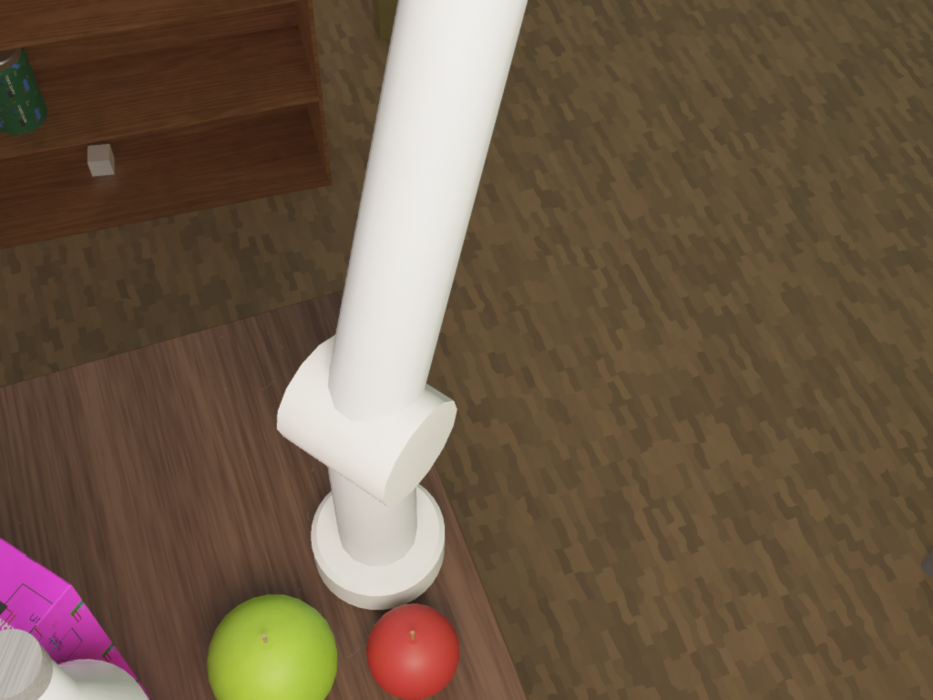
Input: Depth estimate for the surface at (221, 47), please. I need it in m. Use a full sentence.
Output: The distance from the camera to the surface at (221, 47) is 1.87 m.
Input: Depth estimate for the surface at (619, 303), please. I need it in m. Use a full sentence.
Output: The distance from the camera to the surface at (619, 303) is 1.88 m.
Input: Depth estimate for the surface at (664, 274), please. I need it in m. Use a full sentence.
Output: The distance from the camera to the surface at (664, 274) is 1.91 m.
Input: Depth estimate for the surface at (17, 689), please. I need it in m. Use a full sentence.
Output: The distance from the camera to the surface at (17, 689) is 0.50 m.
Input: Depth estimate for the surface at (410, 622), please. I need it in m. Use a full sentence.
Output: The distance from the camera to the surface at (410, 622) is 0.77 m.
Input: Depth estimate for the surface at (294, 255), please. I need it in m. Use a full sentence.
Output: The distance from the camera to the surface at (294, 255) is 1.92 m.
